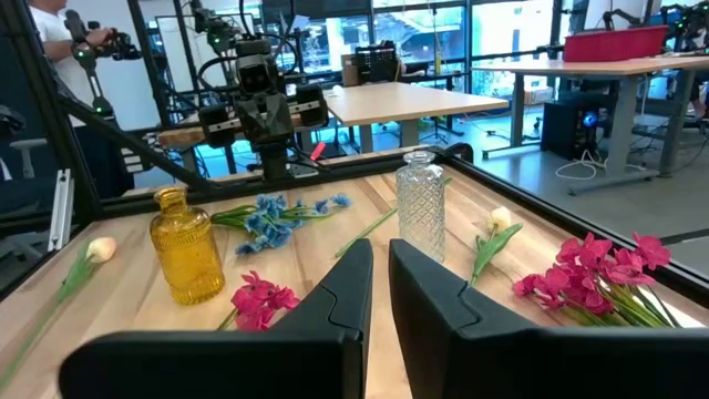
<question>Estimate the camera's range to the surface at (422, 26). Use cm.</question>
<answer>approx. 470.0 cm</answer>
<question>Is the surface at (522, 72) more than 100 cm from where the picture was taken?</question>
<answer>yes</answer>
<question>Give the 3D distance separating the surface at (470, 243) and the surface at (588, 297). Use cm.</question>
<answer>approx. 17.3 cm</answer>
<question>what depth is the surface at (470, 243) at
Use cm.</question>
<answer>approx. 47.8 cm</answer>
